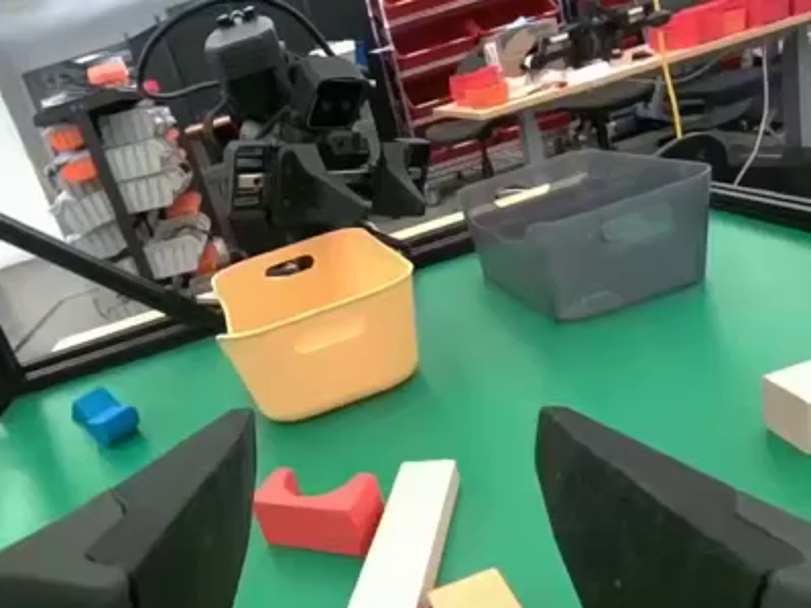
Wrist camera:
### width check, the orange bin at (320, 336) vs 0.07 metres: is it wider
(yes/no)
Yes

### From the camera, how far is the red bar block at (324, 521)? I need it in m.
0.321 metres

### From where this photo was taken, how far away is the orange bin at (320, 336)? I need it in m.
0.423 metres

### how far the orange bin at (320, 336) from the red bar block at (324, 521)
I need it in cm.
13.5 centimetres

